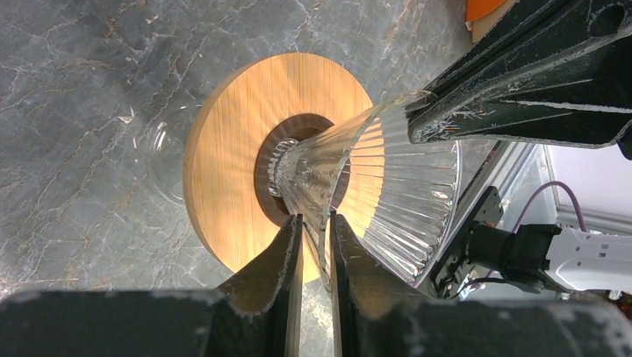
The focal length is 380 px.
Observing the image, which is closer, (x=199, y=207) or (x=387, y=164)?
(x=199, y=207)

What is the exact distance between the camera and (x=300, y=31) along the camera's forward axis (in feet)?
1.151

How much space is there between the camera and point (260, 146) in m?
0.176

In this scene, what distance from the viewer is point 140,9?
0.265 m

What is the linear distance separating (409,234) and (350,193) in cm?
3.7

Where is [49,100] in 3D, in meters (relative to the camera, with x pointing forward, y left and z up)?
(0.241, 0.170, 0.050)

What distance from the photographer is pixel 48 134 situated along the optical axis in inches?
9.59

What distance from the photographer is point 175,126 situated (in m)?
0.293

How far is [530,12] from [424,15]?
14.59 inches

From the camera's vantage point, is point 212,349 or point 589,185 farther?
point 589,185

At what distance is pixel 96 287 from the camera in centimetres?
27.5

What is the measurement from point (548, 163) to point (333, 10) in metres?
0.614

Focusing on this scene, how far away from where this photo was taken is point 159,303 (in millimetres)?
33

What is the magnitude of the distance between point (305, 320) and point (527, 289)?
304 mm

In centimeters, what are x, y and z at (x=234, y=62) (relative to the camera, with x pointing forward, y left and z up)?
(31.5, 6.8, 9.7)

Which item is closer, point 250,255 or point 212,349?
point 212,349

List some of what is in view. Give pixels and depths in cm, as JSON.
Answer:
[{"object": "dripper", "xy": [391, 185], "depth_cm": 19.8}]

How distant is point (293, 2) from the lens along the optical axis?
1.122 ft
